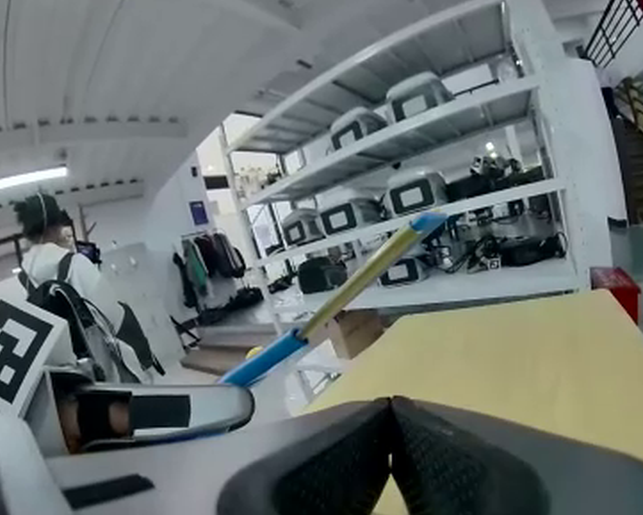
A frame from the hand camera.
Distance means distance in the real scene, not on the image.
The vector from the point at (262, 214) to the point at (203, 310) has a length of 289.6 centimeters.
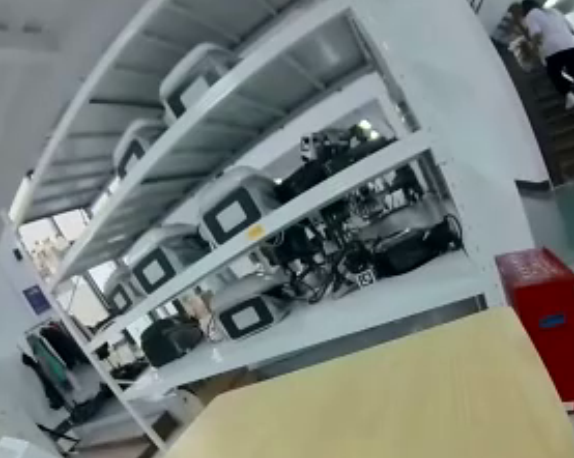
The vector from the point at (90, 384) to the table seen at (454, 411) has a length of 506.3 centimeters.
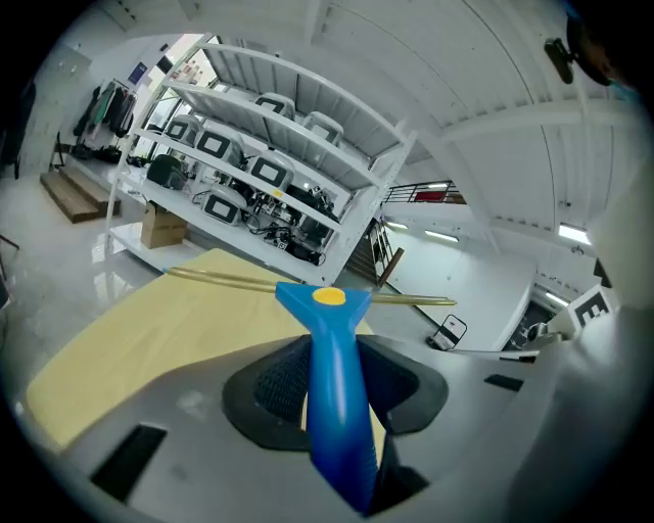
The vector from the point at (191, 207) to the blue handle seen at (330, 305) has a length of 133.5 centimeters.
